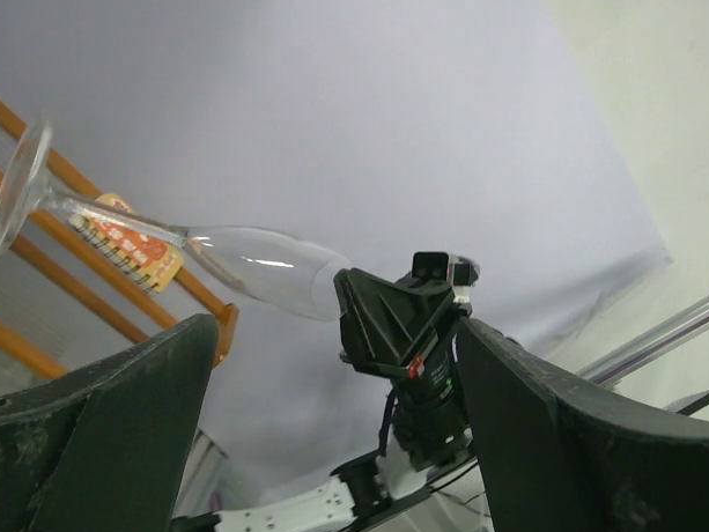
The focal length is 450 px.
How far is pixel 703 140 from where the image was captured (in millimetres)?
744

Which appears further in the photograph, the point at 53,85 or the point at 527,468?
the point at 53,85

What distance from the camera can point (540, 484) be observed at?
8.9 cm

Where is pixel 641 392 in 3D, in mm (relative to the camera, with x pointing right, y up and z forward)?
(529, -234, 826)

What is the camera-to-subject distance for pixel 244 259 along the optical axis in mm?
293

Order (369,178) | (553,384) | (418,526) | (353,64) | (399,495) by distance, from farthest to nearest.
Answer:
(418,526) → (369,178) → (353,64) → (399,495) → (553,384)

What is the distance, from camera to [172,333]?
122mm

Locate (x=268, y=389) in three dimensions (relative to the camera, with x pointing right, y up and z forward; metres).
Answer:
(-0.149, -0.215, 0.786)

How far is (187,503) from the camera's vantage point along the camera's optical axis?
690mm

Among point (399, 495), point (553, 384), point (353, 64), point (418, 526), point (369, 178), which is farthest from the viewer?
point (418, 526)

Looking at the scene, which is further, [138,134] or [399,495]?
[138,134]

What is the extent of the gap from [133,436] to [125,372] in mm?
16

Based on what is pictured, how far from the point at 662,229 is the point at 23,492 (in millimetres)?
932

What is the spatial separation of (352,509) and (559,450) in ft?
1.97

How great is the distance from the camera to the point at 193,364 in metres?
0.13

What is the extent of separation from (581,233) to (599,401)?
0.76 m

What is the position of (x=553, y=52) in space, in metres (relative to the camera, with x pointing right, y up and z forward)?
(0.297, 0.319, 0.674)

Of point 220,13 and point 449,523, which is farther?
point 449,523

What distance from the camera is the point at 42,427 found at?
72 millimetres

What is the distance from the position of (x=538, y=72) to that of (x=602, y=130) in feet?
0.46

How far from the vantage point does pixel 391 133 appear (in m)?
0.69

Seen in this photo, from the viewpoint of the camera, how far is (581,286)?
0.79 m

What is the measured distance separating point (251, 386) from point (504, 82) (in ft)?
2.11
